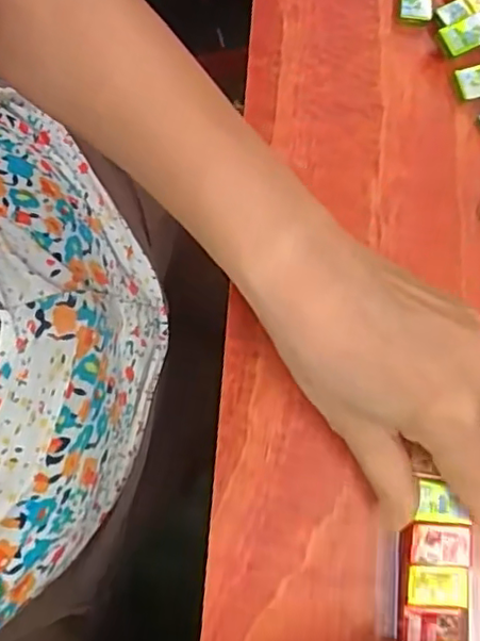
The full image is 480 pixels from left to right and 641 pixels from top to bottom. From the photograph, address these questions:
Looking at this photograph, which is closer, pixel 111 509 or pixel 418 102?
pixel 418 102

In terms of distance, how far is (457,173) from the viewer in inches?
11.89

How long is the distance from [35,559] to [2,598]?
0.022m

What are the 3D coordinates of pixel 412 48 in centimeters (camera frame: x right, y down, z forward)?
(9.3, -14.6, 31.2)

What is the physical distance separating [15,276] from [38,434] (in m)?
0.078

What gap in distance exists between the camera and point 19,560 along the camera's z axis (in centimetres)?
33.6

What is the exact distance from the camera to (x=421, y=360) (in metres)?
0.221

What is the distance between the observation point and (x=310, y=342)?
0.232m

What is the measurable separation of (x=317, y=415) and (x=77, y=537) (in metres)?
0.165

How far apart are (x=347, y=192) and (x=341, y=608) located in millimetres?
187

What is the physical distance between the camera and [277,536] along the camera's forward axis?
29.6 cm

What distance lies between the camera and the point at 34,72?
243 millimetres

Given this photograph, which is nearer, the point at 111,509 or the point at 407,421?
the point at 407,421

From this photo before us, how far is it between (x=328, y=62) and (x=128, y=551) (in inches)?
30.19

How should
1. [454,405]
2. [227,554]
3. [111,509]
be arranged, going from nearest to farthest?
[454,405], [227,554], [111,509]

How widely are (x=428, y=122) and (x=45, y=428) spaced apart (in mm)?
245

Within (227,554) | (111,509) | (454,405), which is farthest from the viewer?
(111,509)

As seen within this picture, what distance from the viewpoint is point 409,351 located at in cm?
22.2

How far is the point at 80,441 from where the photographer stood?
0.340 m

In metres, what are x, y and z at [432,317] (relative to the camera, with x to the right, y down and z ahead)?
(0.071, -0.002, 0.230)

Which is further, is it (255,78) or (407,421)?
(255,78)

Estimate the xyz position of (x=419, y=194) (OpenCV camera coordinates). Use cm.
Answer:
(9.0, -6.4, 30.4)

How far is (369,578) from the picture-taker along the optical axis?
0.964ft
